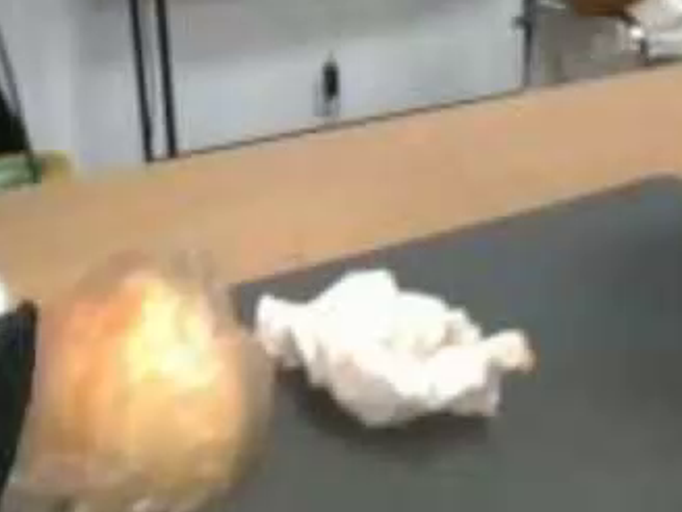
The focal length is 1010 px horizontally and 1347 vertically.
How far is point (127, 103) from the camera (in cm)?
302.7
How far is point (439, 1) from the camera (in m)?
3.421
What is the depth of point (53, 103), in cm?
293.7
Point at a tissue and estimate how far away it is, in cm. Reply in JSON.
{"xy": [391, 352], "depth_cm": 38.8}
